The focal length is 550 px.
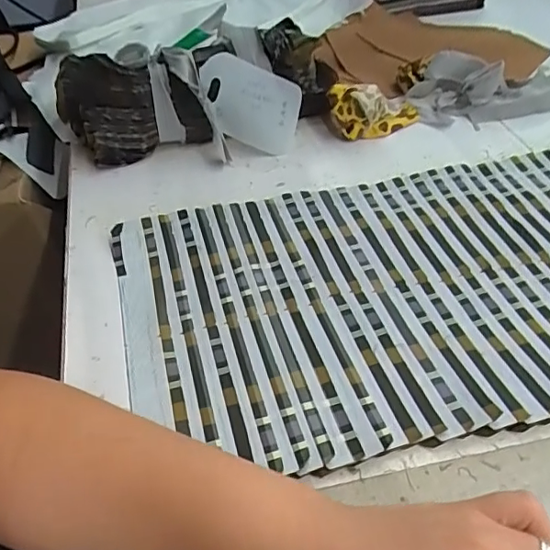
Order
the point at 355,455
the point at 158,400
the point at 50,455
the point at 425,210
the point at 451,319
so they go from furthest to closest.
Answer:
1. the point at 425,210
2. the point at 451,319
3. the point at 158,400
4. the point at 355,455
5. the point at 50,455

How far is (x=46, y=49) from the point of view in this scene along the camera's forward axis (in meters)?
0.76

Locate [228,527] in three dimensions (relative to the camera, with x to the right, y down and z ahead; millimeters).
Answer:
(-20, 110, 237)

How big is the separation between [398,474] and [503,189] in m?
0.28

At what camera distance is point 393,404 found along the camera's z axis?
1.150 ft

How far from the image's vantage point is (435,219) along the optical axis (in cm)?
47.5

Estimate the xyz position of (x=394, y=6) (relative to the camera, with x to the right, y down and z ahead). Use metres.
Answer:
(0.150, -0.338, 0.709)

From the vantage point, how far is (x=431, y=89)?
0.59 m

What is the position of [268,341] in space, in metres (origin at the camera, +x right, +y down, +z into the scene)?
(-0.005, 0.048, 0.396)

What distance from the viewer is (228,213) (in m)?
0.48

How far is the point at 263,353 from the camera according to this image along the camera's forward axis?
38.7 cm

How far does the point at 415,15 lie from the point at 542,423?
1.891ft

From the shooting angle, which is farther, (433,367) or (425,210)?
(425,210)

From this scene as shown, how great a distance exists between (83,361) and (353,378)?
19.0cm

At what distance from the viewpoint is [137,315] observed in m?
0.41

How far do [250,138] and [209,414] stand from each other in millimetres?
300

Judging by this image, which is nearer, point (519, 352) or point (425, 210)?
point (519, 352)

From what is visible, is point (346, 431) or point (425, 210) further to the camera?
point (425, 210)

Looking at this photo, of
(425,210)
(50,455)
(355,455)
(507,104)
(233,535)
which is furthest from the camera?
(507,104)

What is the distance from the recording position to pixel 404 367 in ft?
1.22

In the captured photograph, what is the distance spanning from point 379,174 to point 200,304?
0.24 m

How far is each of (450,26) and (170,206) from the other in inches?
18.98

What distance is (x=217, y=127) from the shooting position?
0.53 m
